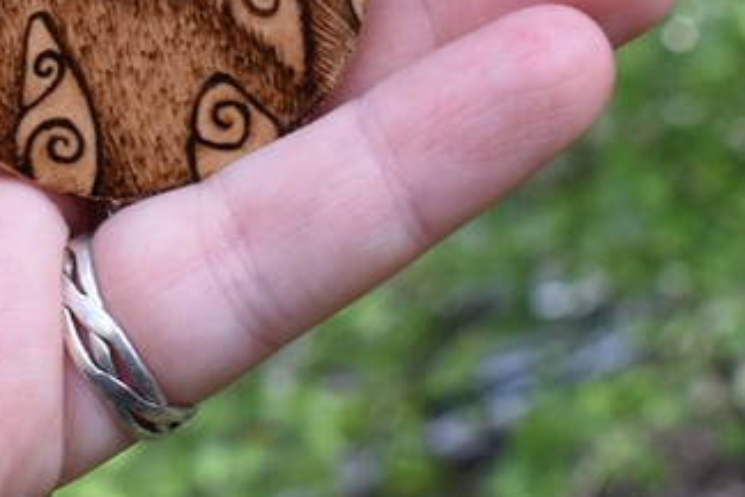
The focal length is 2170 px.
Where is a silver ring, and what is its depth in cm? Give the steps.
Location: (111, 355)
Endpoints: (63, 258), (159, 438)
Size in pixels = √((159 - 63)² + (438 - 258)²) = 204 px
True size ≈ 2.0 cm
Depth = focal length · true size / size in pixels = 2170 · 2.0 / 204 = 21.3 cm
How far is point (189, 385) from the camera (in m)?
0.208
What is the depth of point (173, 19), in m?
0.221
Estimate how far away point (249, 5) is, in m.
0.220
